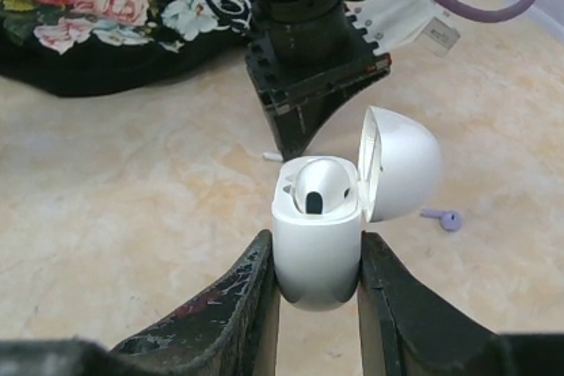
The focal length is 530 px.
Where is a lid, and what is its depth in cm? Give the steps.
Location: (400, 155)
Edge pixels: (399, 114), (399, 216)
Size in pixels = 216 − 114 = 102 px
True size ≈ 2.5 cm
Depth = focal length × true size / size in pixels = 530 × 2.5 / 102 = 13.0 cm
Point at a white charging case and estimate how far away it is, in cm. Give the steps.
Location: (391, 182)
Edge pixels: (278, 280), (406, 117)
Size in pixels = √((406 − 278)² + (280 − 117)²) = 207 px
True size ≈ 5.0 cm
Depth = focal length × true size / size in pixels = 530 × 5.0 / 207 = 12.8 cm
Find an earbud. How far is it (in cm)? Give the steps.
Location: (321, 185)
Edge pixels: (293, 186), (351, 186)
Size in pixels = 351 − 293 = 58 px
True size ≈ 1.3 cm
Depth = focal length × true size / size in pixels = 530 × 1.3 / 58 = 11.9 cm
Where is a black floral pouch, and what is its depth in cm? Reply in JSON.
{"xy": [77, 15], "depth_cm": 51.4}
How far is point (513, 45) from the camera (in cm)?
65.9
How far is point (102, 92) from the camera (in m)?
0.492
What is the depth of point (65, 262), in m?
0.367
